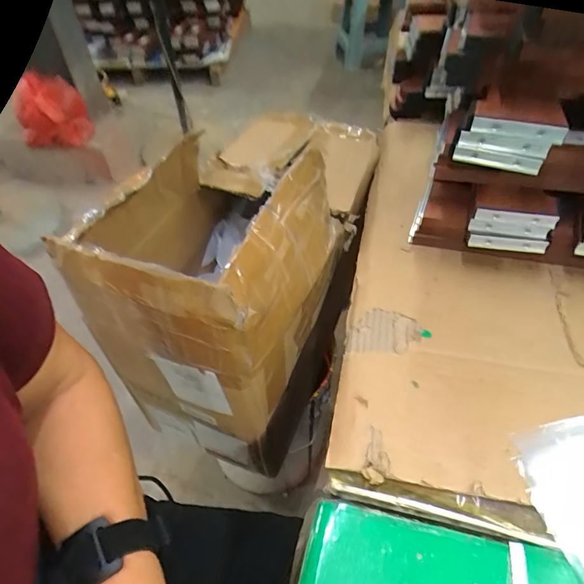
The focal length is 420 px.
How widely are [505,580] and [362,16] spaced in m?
2.765

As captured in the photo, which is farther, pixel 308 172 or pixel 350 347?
pixel 308 172

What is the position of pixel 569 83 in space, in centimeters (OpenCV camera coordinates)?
(24.9, -18.8, 37.9)

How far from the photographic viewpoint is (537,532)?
0.331 meters

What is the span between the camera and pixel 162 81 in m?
2.092

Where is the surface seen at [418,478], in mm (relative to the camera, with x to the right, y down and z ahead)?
(106, 155, 352)

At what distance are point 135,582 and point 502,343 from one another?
0.383 m

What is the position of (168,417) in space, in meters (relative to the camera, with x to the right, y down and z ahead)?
(-0.166, 0.168, 0.568)

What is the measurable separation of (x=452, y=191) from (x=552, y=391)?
0.239 metres

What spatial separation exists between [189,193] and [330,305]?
0.858 feet

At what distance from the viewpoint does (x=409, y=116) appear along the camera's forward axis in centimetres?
77.6

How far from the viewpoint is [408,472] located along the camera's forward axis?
13.88 inches

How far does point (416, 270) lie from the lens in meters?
0.520

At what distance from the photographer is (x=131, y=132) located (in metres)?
1.699

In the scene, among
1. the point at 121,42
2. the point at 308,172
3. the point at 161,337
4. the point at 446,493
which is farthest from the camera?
the point at 121,42

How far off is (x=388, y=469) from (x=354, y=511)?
0.044m

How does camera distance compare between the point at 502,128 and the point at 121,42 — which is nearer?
the point at 502,128

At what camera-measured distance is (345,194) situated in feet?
2.346

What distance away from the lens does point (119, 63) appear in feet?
7.331

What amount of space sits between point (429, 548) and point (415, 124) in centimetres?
64.8

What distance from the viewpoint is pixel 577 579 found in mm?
310

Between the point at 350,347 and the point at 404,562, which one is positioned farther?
the point at 350,347

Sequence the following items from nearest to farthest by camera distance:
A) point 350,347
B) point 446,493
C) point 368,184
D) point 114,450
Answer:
point 114,450 < point 446,493 < point 350,347 < point 368,184
